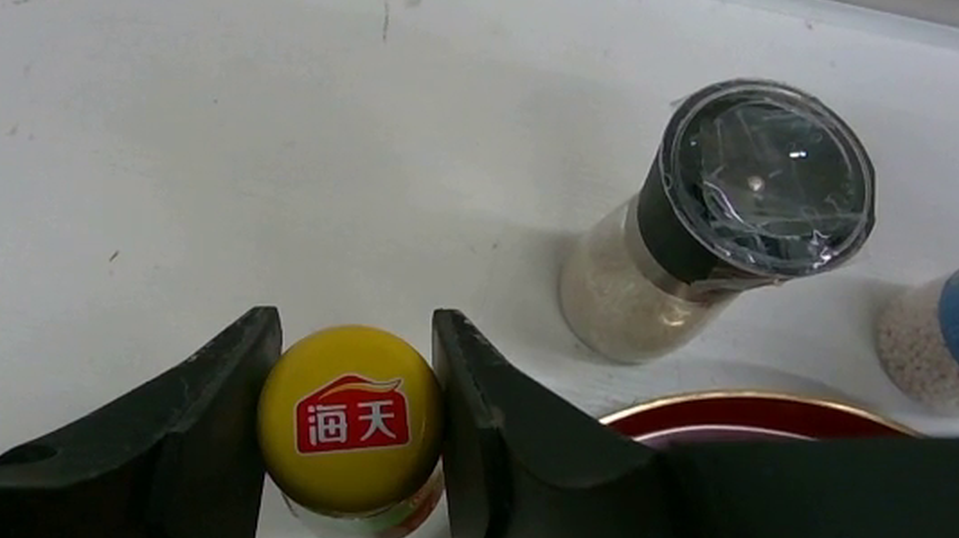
Operator: Give me the width of the shaker at (756, 197), please.
Robot: ~53 millimeters
